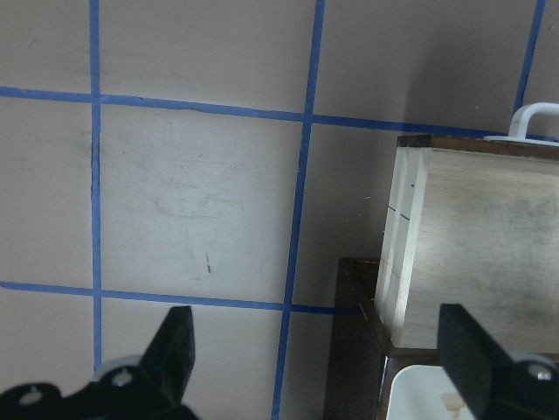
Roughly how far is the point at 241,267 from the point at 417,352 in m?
0.255

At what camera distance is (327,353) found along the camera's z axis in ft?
1.766

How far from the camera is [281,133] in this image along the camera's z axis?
0.471 metres

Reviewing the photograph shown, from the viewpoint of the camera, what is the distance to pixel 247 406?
555mm

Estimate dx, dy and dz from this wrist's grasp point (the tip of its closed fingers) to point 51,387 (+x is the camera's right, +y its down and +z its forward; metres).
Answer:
(-0.067, 0.004, -0.063)

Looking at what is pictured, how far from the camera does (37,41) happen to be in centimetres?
44.3

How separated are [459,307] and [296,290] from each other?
38.8cm

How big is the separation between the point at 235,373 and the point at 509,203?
39.1 cm

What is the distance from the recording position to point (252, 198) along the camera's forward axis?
1.601 ft

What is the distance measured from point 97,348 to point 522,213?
51.9 centimetres

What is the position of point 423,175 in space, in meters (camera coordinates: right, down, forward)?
(0.104, -0.025, 0.311)

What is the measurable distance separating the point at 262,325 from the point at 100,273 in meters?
0.212

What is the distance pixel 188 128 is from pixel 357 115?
0.195 metres

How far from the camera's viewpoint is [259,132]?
47.0 cm

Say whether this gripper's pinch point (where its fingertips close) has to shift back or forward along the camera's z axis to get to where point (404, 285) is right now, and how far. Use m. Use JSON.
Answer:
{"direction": "forward", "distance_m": 0.167}

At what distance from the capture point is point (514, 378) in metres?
0.098

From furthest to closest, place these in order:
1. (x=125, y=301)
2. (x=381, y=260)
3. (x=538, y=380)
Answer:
1. (x=125, y=301)
2. (x=381, y=260)
3. (x=538, y=380)

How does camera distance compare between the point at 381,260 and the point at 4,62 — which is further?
the point at 4,62

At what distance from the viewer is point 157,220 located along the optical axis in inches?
19.37

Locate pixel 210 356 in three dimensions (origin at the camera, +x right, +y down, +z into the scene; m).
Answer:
(-0.099, 0.194, 0.536)

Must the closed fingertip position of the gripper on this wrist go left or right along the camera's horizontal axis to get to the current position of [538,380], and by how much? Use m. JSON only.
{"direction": "right", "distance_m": 0.047}

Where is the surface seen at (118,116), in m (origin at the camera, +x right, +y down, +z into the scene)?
(-0.191, -0.104, 0.463)

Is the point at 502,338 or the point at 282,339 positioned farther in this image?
the point at 282,339

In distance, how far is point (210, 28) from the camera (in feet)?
1.455

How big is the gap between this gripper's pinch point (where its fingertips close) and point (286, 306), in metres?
0.373

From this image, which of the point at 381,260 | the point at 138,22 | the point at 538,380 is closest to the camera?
the point at 538,380

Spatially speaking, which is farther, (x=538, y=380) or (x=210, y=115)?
(x=210, y=115)
